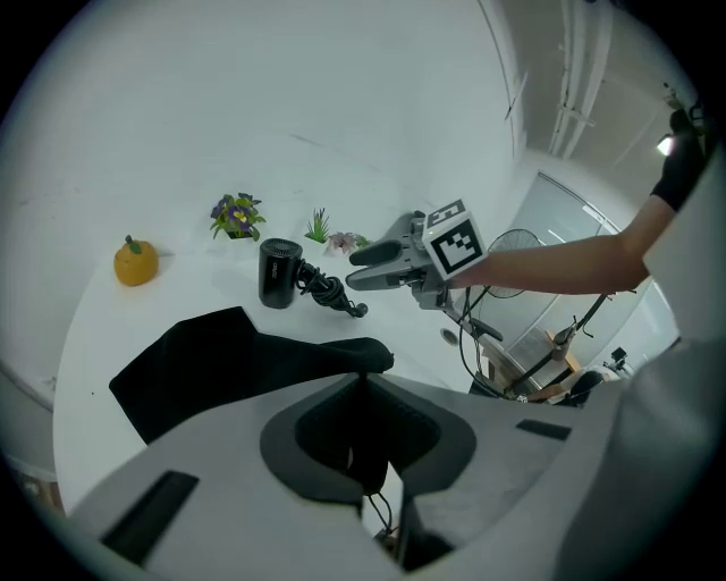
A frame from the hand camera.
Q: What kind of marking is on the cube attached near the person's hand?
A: The cube has black and white square marker patterns on its faces.
Q: In three-dimensional space, how far apart are point (436, 368) and the dryer at (280, 272) in millimeters? Just the number.
A: 374
Q: Would you say point (405, 163) sits under 200 mm away from the camera? Reply YES or NO.
A: NO
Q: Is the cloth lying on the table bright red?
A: No, the cloth on the table is black.
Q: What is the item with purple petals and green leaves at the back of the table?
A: It is a small plant with purple flowers.
Q: If I'm looking through this camera, how far away is point (304, 254) in millimeters? Just the number.
A: 490
